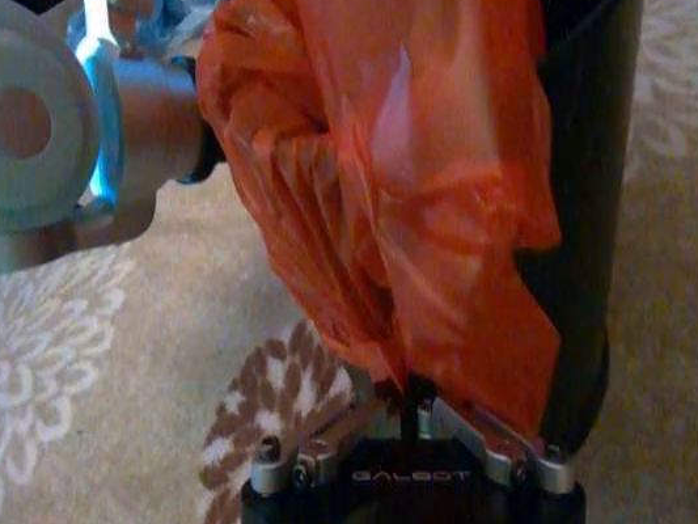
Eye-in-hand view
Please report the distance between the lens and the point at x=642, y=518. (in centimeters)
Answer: Estimated at 28.1 centimeters.
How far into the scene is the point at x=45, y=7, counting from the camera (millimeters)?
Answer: Somewhere near 1660 millimeters.
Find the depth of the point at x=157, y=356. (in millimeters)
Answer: That's 497 millimeters.
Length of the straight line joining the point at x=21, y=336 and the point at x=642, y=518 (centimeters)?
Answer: The distance is about 72.0 centimeters.
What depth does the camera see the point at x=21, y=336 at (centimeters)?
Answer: I'd estimate 60.3 centimeters.
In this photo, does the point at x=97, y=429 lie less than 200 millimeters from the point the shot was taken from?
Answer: No.
